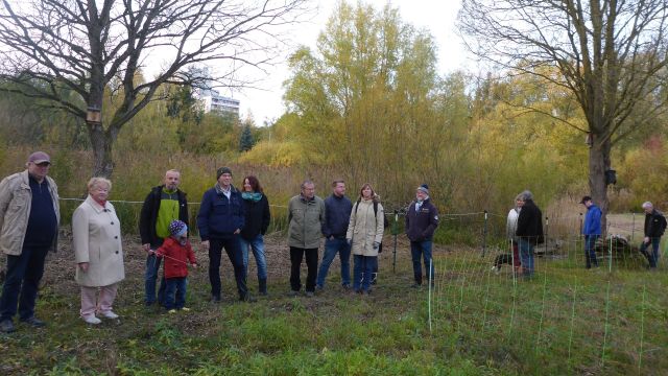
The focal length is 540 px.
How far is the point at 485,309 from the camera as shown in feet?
20.1

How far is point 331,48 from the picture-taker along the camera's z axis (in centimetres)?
2559

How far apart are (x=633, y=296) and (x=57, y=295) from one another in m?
7.50

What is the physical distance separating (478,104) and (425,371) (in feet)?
52.6

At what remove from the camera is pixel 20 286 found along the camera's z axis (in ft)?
16.5

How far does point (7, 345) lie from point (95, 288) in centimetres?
98

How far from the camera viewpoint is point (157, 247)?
5984mm

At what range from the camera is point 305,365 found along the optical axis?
4180mm

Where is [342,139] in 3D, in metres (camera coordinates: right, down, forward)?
(0.25, -1.38, 15.35)

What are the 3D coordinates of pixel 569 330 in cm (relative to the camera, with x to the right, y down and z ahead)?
(247, 150, 567)

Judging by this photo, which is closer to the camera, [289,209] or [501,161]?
[289,209]

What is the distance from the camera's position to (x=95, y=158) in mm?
9492

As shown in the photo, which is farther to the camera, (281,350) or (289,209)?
(289,209)

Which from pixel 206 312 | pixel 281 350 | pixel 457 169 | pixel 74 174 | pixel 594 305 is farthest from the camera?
pixel 457 169

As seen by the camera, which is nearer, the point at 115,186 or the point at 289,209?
the point at 289,209

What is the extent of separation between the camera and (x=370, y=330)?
5227mm

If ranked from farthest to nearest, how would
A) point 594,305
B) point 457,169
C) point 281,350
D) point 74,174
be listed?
point 457,169, point 74,174, point 594,305, point 281,350

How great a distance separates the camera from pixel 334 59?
25.2 metres

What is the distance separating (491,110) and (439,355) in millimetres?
18587

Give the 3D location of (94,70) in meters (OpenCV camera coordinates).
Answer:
(-4.06, -1.99, 9.13)

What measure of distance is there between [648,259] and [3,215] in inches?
441

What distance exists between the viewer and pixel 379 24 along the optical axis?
2541 cm

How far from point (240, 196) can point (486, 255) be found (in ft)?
24.5
